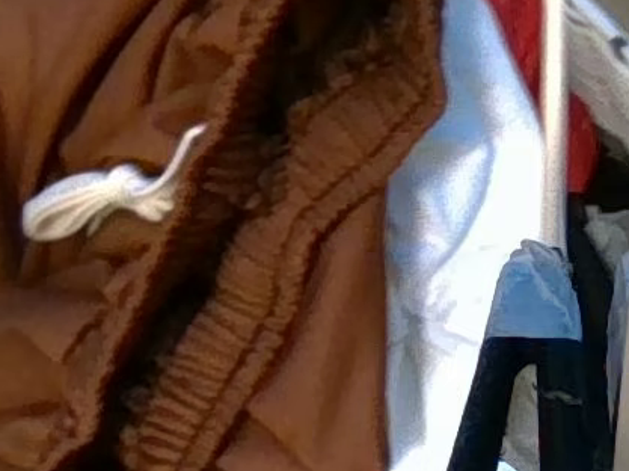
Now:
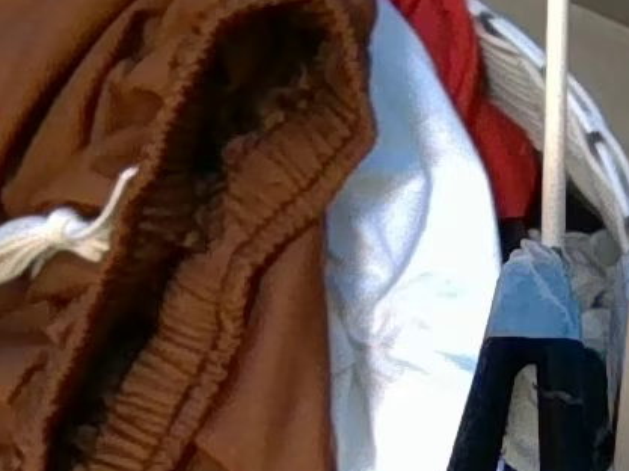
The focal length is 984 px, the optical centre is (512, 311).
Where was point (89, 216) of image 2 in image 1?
[151, 174]
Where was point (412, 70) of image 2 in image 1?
[480, 37]
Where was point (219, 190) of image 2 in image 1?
[283, 153]
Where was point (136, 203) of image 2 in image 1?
[201, 162]
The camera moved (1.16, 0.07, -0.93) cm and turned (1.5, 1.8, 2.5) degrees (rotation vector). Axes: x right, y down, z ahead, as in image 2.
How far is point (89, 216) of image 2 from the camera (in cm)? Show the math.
Match in image 1: (151, 174)
Lens distortion: small
Corrected for the turn = (151, 174) rotated by (-1.5, -1.8, -2.5) degrees = (112, 215)
Disparity in x = 112 - 89 = 23 px
Pixels from centre = 112 - 512 = -400 px
Depth = (focal length * move right - pixels from centre * move ahead) / disparity = (984 * 1.16 - (-400) * (-0.93)) / 23 = (1141.44 - 372) / 23 = 769.44 / 23 = 33.5 cm
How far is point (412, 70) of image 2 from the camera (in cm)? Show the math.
Match in image 1: (480, 37)
Lens distortion: small
Corrected for the turn = (480, 37) rotated by (-1.5, -1.8, -2.5) degrees = (438, 66)
Disparity in x = 438 - 412 = 26 px
Pixels from centre = 438 - 512 = -74 px
Depth = (focal length * move right - pixels from centre * move ahead) / disparity = (984 * 1.16 - (-74) * (-0.93)) / 26 = (1141.44 - 68.82) / 26 = 1072.62 / 26 = 41.3 cm
